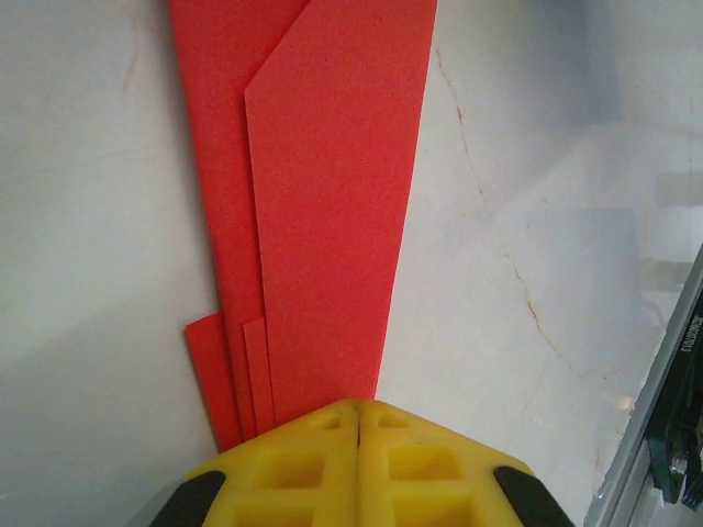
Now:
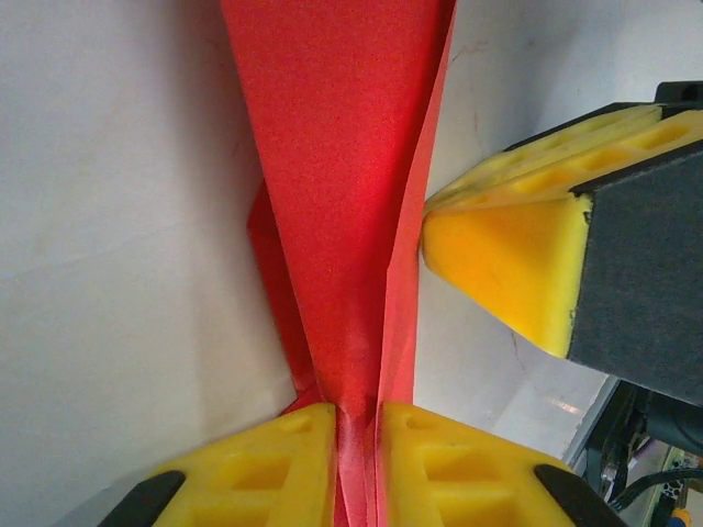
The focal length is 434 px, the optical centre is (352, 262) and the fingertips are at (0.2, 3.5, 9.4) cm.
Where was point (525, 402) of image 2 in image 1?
[559, 386]
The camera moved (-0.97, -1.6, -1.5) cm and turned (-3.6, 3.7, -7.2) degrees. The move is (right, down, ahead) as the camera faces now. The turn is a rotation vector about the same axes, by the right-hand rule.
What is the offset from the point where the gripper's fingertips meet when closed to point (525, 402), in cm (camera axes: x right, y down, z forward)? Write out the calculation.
In image 1: (559, 386)
Lens distortion: small
Corrected for the turn = (559, 386) rotated by (3.6, -3.7, 7.2) degrees = (508, 376)
Shift in y = 376 - 402 = -26 px
Pixels from centre = 376 - 262 = 114 px
Depth = (focal length * move down - pixels from centre * move ahead) / shift = (434 * (-1.6) - 114 * (-1.5)) / (-26) = (-694.4 - (-171)) / (-26) = -523.4 / (-26) = 20.1 cm
Right of the camera = (x - centre x) * depth / focal length = (525 - 352) * 20.1 / 434 = 8.0 cm
Down from the camera = (y - centre y) * depth / focal length = (402 - 262) * 20.1 / 434 = 6.5 cm
From the fingertips = (right, down, depth) - fingertips = (8.0, 6.5, 20.1) - (0.2, 3.5, 9.4) = (7.8, 3.0, 10.7) cm
Between the fingers? no
